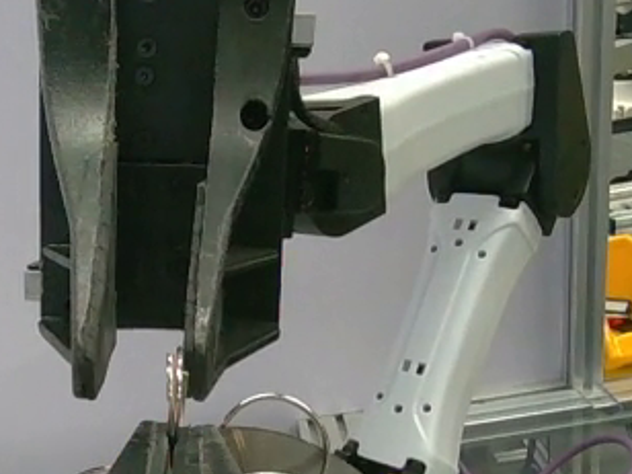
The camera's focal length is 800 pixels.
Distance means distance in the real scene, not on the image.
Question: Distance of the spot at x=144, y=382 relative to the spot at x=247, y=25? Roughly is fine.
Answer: 65 cm

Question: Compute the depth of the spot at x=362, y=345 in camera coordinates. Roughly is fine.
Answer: 85 cm

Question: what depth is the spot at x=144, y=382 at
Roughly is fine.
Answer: 82 cm

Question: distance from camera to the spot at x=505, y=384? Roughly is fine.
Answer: 87 cm

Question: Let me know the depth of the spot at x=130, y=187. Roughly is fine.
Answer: 23 cm

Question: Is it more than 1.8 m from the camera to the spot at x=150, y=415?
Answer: No

